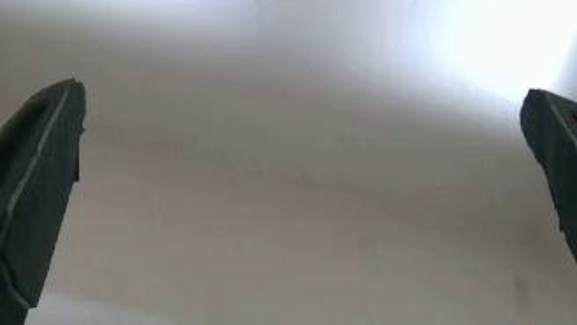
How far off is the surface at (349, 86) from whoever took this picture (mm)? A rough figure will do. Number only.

302

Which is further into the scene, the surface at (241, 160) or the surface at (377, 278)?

surface at (241, 160)

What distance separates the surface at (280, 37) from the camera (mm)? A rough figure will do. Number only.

290

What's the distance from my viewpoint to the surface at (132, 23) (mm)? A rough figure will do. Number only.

283

